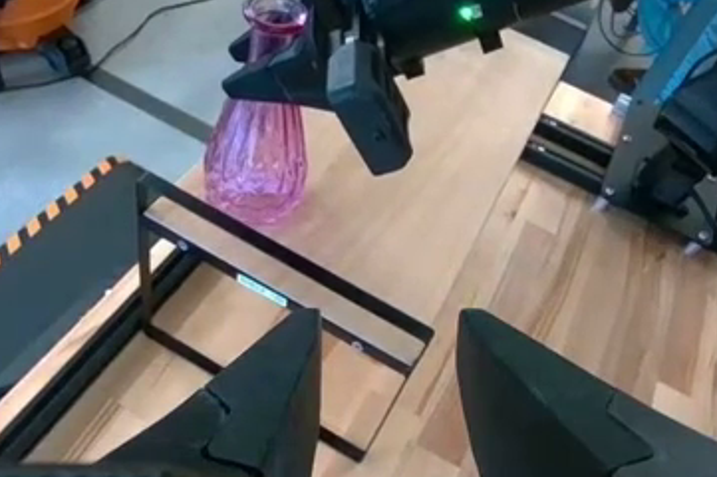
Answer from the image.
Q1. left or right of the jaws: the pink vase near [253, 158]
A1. Going by the photo, left.

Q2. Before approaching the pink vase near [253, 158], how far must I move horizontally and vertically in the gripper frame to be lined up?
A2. Go 6.5 cm to the left and 4.2 cm down.

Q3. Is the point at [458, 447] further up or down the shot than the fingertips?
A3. The point at [458, 447] is further down in the shot.

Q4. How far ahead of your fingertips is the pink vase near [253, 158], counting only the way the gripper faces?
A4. About 29.6 cm.

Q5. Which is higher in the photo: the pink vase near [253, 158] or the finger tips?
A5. In the photo, the pink vase near [253, 158] appears higher than the finger tips.

